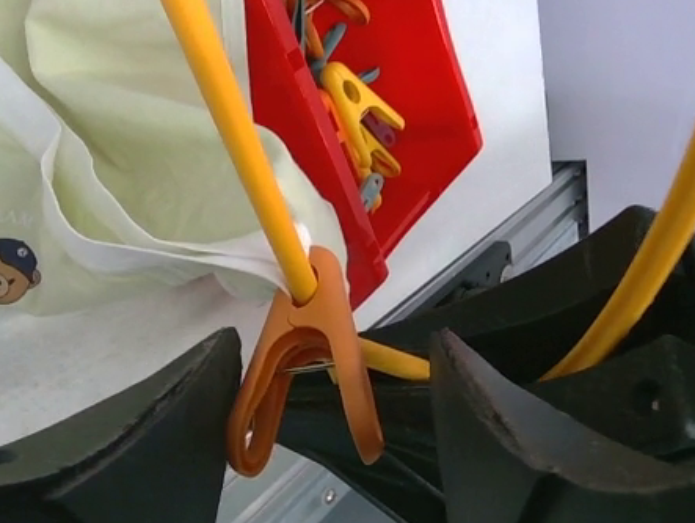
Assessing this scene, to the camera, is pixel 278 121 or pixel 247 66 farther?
pixel 278 121

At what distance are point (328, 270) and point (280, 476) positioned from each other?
0.799ft

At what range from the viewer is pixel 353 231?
0.872ft

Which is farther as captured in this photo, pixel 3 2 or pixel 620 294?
pixel 3 2

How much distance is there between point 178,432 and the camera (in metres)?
0.10

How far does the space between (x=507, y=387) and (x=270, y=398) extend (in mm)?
59

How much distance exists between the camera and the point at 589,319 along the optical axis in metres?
0.15

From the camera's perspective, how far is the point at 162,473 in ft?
0.29

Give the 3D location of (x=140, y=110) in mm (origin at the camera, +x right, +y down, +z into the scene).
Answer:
(-76, -55, 227)

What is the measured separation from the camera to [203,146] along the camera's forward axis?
23.8cm

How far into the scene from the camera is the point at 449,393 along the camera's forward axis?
11.3 cm

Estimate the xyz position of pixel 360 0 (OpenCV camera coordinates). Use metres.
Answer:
(0.006, -0.132, 0.315)

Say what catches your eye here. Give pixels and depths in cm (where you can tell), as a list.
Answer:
- red tray (424, 107): 34.1 cm
- pale cream brief (33, 93): 22.8 cm
- yellow hanger (217, 76)
- orange clothespin (355, 394): 12.8 cm

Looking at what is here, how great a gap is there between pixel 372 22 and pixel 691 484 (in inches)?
12.33

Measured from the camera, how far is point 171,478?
3.62 inches

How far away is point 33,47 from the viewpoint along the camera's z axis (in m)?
0.21

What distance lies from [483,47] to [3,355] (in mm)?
424

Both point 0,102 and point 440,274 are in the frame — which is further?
point 440,274
